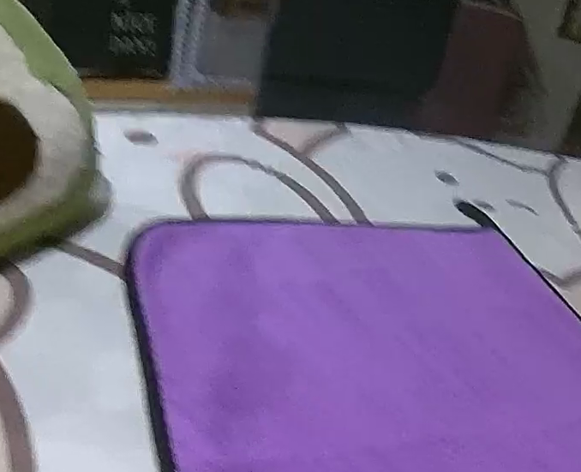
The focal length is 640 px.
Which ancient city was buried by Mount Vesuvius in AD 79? Pompeii
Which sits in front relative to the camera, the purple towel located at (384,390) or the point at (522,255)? It's the purple towel located at (384,390).
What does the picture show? A purple cloth with dark edging lies on a white patterned surface, with a green and white plush toy at the left and dark objects behind.
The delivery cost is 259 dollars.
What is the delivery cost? The delivery cost is 259 dollars.
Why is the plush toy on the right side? It isn't; the plush toy is on the left side.
